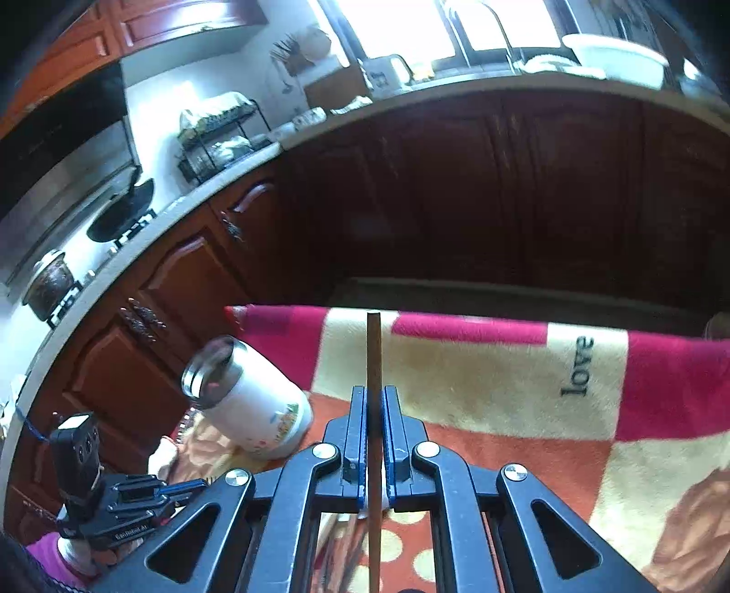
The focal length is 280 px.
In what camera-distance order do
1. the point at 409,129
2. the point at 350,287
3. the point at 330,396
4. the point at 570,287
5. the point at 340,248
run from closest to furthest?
the point at 330,396 → the point at 409,129 → the point at 570,287 → the point at 340,248 → the point at 350,287

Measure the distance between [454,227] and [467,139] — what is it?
31.7 cm

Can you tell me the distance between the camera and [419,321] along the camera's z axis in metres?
0.29

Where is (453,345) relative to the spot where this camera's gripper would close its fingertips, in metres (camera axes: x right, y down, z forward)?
(0.083, -0.014, 0.136)

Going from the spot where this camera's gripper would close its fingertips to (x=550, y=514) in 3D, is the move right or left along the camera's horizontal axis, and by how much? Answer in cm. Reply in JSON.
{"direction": "right", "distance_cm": 4.3}

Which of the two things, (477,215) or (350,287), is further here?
(350,287)

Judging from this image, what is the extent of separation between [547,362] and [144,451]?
103.5 centimetres

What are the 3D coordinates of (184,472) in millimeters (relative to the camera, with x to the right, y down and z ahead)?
(-279, 229, 319)

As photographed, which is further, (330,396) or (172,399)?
(172,399)

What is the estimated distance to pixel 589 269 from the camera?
0.71m

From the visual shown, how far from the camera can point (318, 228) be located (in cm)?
118.0

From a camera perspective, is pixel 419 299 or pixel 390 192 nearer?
pixel 390 192

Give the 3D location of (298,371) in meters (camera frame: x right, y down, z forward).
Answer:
(-0.093, 0.065, 0.368)

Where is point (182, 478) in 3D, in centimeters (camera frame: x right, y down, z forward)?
(-28.1, 23.6, 31.2)

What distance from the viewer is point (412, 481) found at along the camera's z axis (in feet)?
0.22

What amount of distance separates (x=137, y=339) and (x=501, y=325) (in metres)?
0.88

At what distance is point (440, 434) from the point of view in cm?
25.0

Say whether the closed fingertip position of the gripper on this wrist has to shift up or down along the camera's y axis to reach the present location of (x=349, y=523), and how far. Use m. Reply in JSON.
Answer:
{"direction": "down", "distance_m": 0.150}

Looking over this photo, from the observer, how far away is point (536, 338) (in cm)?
22.3

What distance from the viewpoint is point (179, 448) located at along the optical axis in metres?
0.36

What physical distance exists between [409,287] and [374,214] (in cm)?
36.8

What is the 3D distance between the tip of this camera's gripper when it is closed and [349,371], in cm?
20.0

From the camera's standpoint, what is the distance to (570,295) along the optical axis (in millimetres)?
823

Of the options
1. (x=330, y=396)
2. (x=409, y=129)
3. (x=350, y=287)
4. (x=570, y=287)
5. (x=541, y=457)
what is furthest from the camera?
(x=350, y=287)

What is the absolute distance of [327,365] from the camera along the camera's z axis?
34.5 cm

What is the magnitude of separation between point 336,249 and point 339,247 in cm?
3.1

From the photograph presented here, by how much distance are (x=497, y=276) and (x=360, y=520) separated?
0.95 m
